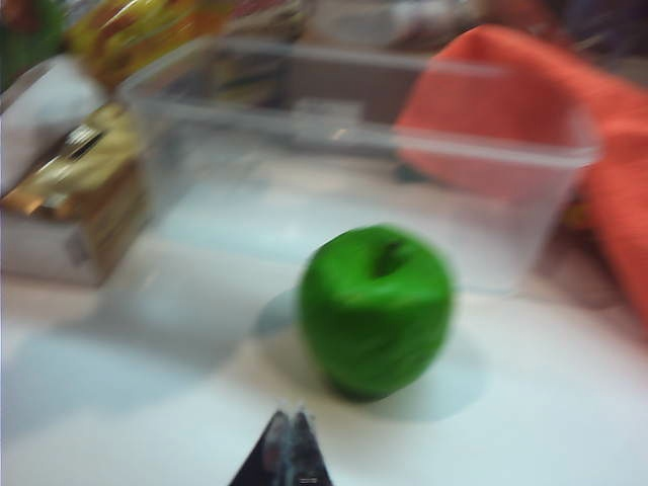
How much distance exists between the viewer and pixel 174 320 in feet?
0.907

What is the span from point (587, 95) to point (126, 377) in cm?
31.4

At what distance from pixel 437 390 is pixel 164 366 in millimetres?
148

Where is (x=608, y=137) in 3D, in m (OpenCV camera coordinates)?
(0.168, -0.063, 0.279)

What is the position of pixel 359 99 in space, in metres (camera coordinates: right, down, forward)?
(0.026, -0.122, 0.397)

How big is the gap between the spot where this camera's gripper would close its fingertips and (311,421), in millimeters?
142

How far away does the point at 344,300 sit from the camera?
0.200 meters

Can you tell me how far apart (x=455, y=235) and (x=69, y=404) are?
9.11 inches

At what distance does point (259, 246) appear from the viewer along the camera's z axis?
327mm

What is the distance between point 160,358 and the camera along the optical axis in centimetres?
25.5

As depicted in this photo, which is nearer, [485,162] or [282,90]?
[485,162]

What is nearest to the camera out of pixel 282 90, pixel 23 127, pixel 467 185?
pixel 467 185

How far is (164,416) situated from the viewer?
228 millimetres

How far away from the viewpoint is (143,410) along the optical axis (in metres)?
0.230

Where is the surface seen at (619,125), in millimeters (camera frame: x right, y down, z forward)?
(176, -71, 281)

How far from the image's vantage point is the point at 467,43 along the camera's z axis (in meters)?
0.368

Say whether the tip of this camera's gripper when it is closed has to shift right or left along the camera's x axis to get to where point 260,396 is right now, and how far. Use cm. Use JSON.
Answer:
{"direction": "left", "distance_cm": 2.7}

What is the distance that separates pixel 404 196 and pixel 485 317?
91 millimetres

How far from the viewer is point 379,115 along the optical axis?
402mm

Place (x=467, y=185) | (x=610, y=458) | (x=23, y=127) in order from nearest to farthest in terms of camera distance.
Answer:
(x=610, y=458)
(x=467, y=185)
(x=23, y=127)

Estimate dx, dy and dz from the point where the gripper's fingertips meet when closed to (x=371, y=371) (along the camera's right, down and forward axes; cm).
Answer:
(2.8, 2.1, 11.3)

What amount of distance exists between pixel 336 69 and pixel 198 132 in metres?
0.147

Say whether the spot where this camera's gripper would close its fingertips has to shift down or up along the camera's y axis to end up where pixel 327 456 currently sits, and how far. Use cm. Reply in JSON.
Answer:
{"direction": "down", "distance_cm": 6.2}

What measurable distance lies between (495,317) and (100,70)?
0.334 metres

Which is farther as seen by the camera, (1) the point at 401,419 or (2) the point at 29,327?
(2) the point at 29,327

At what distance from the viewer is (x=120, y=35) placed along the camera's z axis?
345mm
